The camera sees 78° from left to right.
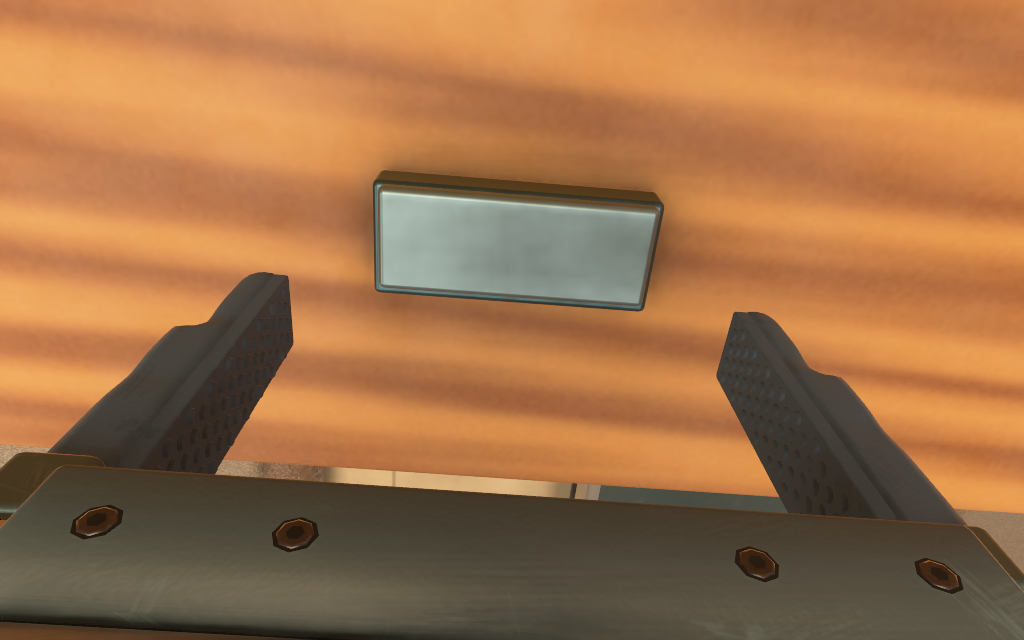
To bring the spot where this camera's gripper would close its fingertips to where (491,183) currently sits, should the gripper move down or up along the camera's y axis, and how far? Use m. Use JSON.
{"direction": "up", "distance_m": 0.044}

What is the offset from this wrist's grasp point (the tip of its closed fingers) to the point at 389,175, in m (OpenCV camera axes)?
(-0.038, -0.047, 0.033)

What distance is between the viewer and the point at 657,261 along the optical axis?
0.219 metres

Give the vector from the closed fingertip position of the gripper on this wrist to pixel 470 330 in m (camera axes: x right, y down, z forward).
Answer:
(-0.015, 0.002, 0.068)

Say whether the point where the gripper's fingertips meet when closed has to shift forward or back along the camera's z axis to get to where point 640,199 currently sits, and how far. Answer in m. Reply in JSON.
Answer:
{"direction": "forward", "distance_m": 0.033}

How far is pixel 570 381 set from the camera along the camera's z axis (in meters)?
0.242

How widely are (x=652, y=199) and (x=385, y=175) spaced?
83 millimetres

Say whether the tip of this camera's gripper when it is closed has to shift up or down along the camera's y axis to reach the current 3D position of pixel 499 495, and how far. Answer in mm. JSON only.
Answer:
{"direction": "down", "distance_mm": 19}

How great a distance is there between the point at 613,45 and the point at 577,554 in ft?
0.525

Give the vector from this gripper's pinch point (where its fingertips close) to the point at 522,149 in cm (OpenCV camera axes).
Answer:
(0.4, -5.6, 3.7)

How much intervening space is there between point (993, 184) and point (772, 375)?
0.440 feet

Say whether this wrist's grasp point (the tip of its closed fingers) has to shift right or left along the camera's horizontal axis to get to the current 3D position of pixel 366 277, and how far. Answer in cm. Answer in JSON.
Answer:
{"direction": "left", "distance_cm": 5.0}

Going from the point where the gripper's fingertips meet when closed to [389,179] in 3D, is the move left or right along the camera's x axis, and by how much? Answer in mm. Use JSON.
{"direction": "left", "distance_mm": 37}

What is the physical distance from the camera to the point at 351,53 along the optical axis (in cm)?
18.8

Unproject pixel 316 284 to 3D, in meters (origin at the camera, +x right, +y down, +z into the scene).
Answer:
(-0.068, -0.012, 0.223)

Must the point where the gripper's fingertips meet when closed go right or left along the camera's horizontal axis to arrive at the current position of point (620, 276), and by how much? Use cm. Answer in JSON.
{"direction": "right", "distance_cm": 3.4}

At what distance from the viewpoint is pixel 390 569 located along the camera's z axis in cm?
6.5

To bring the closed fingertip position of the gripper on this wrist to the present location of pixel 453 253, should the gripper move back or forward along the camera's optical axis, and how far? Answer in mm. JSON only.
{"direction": "forward", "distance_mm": 33}

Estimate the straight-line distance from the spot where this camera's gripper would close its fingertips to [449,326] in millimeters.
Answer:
71

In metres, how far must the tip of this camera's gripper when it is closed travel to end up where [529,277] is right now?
0.040
